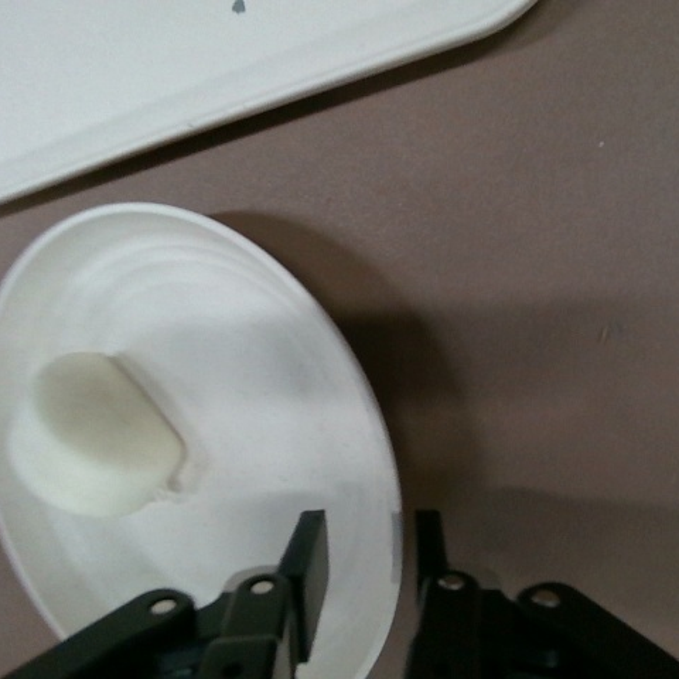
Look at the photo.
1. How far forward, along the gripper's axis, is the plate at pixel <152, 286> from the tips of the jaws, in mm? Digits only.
56
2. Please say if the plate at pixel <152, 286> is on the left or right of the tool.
left
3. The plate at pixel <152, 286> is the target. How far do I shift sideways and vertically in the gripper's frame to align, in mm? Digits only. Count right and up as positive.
-86, 75
